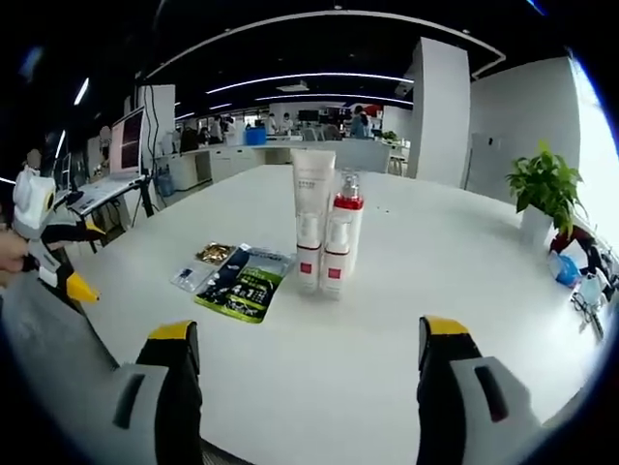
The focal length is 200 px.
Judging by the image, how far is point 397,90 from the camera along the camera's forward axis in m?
4.236

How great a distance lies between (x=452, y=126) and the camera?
182.2 centimetres

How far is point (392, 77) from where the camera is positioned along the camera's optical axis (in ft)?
10.808

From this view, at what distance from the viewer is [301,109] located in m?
5.097

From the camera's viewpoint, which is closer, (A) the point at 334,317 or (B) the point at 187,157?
(A) the point at 334,317

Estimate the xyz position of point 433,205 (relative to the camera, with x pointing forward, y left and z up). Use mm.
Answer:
(621, -448, 92)

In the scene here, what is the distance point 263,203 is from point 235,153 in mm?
2394

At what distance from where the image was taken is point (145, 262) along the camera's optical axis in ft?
1.068

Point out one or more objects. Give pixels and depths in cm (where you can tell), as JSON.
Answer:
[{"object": "tall tube", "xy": [311, 194], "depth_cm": 27.0}, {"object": "potted plant", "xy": [546, 184]}, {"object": "red collar", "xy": [349, 202], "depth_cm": 25.1}, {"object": "white table", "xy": [406, 320], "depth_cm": 23.1}]

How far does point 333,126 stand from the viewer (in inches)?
150.38

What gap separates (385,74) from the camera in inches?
129.88

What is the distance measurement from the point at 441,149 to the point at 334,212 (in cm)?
263.9

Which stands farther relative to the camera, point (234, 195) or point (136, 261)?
point (234, 195)

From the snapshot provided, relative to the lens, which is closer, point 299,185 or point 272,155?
point 299,185

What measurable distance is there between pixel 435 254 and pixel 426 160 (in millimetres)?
2390

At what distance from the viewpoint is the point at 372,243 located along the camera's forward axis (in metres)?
0.403

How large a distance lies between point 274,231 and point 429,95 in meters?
2.612

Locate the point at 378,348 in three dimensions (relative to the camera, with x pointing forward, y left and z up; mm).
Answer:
(199, -82, -136)
